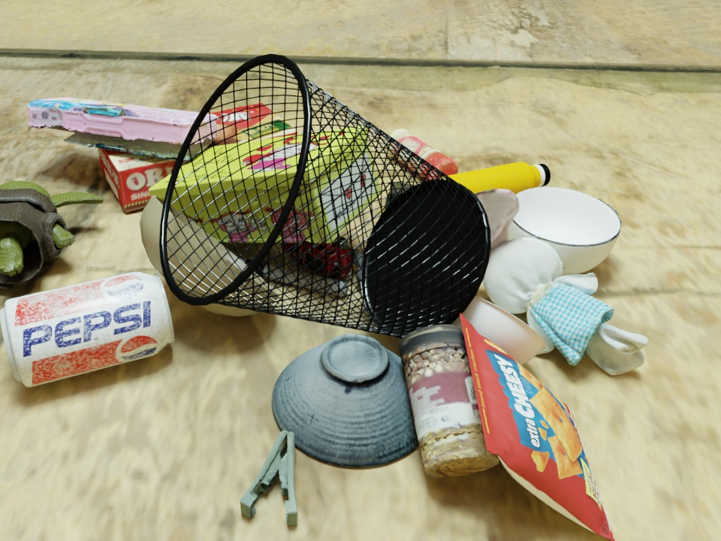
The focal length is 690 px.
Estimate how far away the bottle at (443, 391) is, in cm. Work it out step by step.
Endpoints: (422, 328), (464, 475)
Physical size ≈ 11.9 cm
Size in pixels = sqrt((464 - 422)^2 + (475 - 328)^2) = 153 px
Distance = focal length * physical size / size in pixels = 690 * 11.9 / 153 = 53.7 cm
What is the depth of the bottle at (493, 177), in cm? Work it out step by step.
Endpoints: (461, 184), (549, 168)
Physical size ≈ 10.9 cm
Size in pixels = sqrt((549 - 461)^2 + (184 - 168)^2) = 89 px
Distance = focal length * physical size / size in pixels = 690 * 10.9 / 89 = 84.5 cm
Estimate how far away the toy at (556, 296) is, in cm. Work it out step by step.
Endpoints: (500, 243), (624, 373)
Physical size ≈ 16.8 cm
Size in pixels = sqrt((624 - 500)^2 + (373 - 243)^2) = 180 px
Distance = focal length * physical size / size in pixels = 690 * 16.8 / 180 = 64.4 cm
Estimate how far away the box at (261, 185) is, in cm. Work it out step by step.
Endpoints: (173, 185), (377, 185)
Physical size ≈ 21.7 cm
Size in pixels = 377 - 173 = 204 px
Distance = focal length * physical size / size in pixels = 690 * 21.7 / 204 = 73.4 cm
